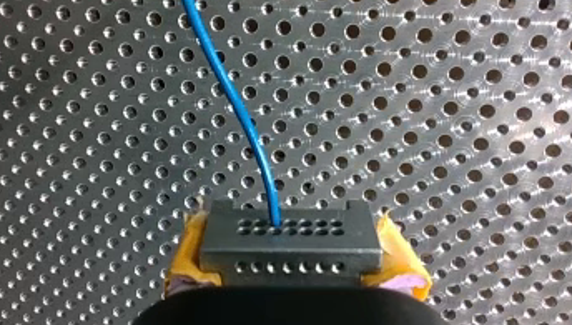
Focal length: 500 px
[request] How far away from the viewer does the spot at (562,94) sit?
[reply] About 28.0 cm
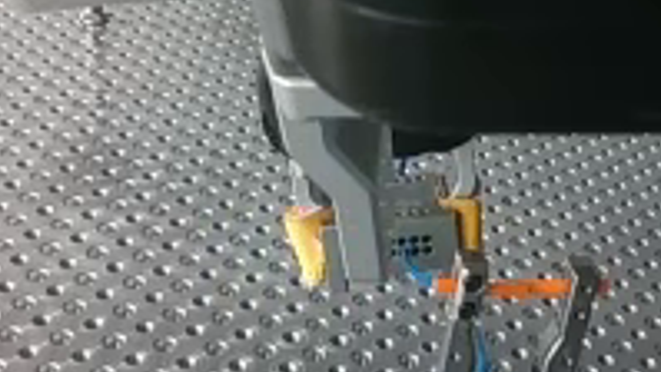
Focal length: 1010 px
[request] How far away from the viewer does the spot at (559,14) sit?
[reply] About 8.1 cm
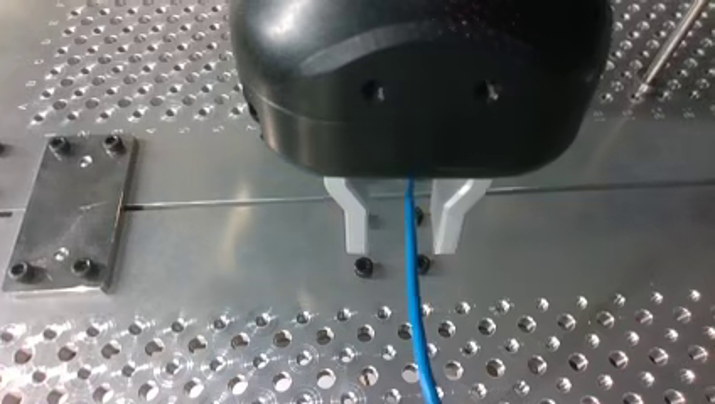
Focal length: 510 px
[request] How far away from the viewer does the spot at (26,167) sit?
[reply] About 29.7 cm
